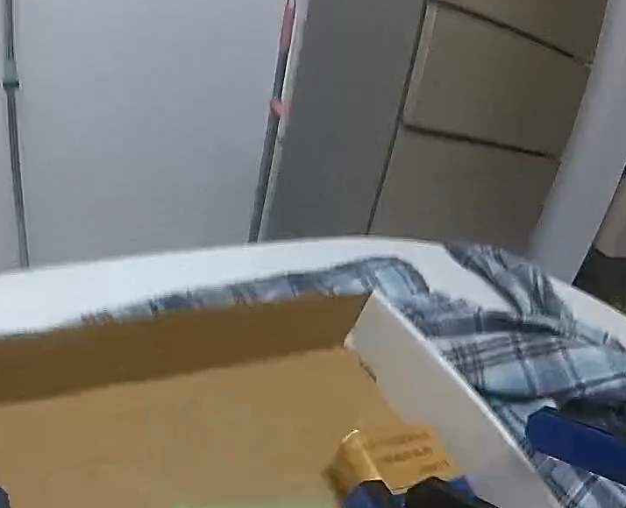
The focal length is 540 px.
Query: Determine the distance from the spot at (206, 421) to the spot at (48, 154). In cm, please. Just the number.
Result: 113.2
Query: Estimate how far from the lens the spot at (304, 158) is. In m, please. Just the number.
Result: 1.368
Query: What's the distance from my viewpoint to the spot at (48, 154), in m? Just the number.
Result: 1.161
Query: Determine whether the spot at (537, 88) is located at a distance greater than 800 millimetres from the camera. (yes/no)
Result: Yes
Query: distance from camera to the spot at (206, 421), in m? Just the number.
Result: 0.238
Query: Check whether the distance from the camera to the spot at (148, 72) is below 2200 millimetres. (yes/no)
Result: Yes
